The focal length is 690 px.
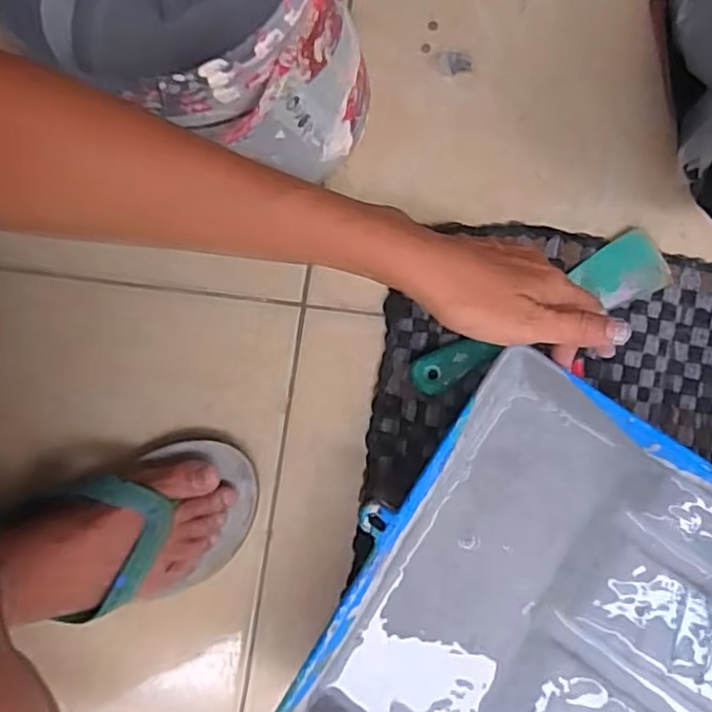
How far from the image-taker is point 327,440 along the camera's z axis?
0.529 meters

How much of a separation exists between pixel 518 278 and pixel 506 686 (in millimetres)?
287

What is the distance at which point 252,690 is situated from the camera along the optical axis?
0.534 metres

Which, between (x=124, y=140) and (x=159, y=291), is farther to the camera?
(x=159, y=291)

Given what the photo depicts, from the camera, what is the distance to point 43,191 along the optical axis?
0.313 meters

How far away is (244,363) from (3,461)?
0.652 feet

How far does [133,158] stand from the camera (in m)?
0.313

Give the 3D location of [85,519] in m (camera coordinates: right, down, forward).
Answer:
(-0.173, 0.107, 0.501)

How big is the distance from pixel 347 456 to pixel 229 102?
0.264 metres

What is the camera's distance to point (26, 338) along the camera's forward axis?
59.4cm

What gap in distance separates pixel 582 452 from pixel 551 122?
25.3 centimetres

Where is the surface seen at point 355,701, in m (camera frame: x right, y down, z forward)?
(0.005, 0.230, 0.481)

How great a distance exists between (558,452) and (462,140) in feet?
0.825

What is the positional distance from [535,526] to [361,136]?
1.056 ft

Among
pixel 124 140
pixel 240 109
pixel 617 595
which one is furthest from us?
pixel 617 595

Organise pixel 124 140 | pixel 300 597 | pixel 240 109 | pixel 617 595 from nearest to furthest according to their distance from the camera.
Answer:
pixel 124 140
pixel 240 109
pixel 617 595
pixel 300 597

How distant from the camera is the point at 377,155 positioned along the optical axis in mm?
536

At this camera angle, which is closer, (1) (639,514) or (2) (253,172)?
(2) (253,172)

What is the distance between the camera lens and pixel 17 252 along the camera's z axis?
59.2cm

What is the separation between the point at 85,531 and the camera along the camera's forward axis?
1.632 ft

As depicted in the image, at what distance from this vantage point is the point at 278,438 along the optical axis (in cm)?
53.5

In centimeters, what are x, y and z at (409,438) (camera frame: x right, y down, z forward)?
(4.5, 5.9, 51.2)
